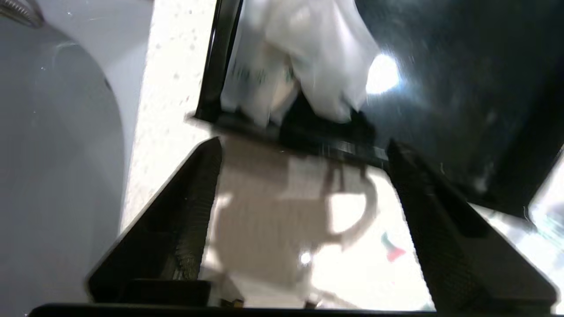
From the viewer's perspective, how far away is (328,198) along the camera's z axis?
0.222m

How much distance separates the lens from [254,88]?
0.187 metres

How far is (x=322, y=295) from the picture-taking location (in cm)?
24.5

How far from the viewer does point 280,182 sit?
0.735ft

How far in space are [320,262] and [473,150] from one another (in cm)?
14.0

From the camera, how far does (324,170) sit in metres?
0.216

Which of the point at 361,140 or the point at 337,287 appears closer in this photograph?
the point at 361,140

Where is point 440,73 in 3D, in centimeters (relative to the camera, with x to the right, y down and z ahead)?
(10.4, -5.8, 18.9)

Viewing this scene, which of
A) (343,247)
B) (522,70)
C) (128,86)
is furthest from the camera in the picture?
(128,86)

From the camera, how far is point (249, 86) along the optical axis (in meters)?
0.187

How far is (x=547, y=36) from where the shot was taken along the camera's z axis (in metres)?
0.172

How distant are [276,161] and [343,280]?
0.115 metres

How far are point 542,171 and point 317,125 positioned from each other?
13.3cm

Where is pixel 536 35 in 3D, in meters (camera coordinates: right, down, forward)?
(0.152, -0.075, 0.173)

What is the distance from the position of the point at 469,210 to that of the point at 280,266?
0.598ft

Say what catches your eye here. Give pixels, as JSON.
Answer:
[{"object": "crumpled white packet", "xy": [304, 61]}]

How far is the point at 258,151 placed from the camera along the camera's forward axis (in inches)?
8.63

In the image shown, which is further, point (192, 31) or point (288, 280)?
point (288, 280)
